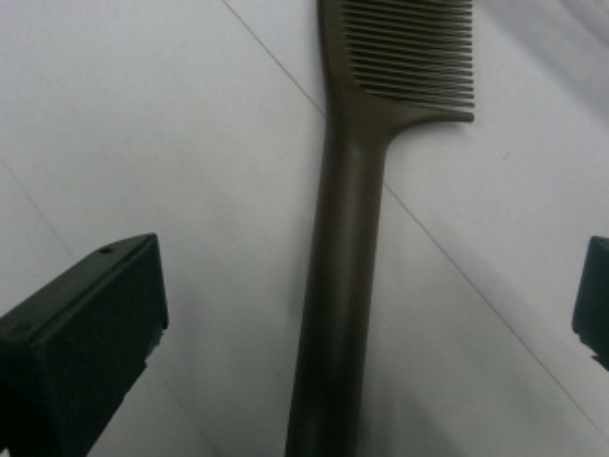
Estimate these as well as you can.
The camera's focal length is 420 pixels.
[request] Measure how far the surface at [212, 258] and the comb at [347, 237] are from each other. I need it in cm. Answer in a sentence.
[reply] distance from the surface at [212, 258] to the comb at [347, 237] is roughly 4.5 cm
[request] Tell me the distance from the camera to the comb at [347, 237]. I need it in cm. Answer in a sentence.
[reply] In this image, the depth of the comb at [347, 237] is roughly 11.8 cm.
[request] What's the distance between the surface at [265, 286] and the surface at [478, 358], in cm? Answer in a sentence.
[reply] The direct distance between the surface at [265, 286] and the surface at [478, 358] works out to 6.9 cm.
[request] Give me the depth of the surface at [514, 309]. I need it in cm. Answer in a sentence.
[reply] Seen from the camera, the surface at [514, 309] lies at a depth of 12.3 cm.
